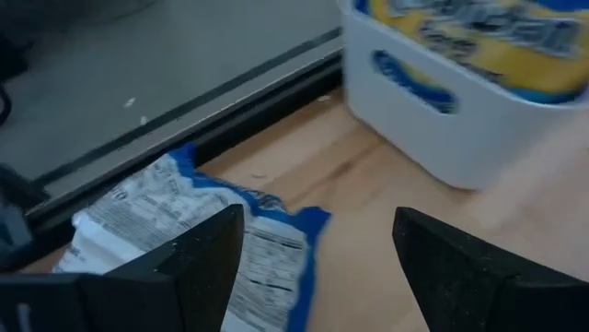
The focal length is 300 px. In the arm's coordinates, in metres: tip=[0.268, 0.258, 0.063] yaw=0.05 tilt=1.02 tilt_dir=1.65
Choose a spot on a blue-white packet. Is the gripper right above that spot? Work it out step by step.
Blue-white packet: pixel (166, 221)
Spot straight below the gripper: (322, 282)
Offset right in the image ≈ -0.076 m
Offset up in the image ≈ 0.018 m
Image right, in the arm's axes = (cos(yaw), sin(yaw)) = (cos(0.05), sin(0.05)) = (0.999, 0.050)
Image up, in the arm's axes = (-sin(yaw), cos(yaw)) = (-0.050, 0.999)
Move = offset right × image right + offset up × image up = -0.076 × (0.999, 0.050) + 0.018 × (-0.050, 0.999) = (-0.077, 0.014) m
New position = tip + move = (0.268, 0.258) + (-0.077, 0.014) = (0.191, 0.272) m
Length of the move = √((-0.077)² + 0.014²) = 0.078 m
Lined up (within 0.02 m)? 0.078 ≥ 0.02, so no
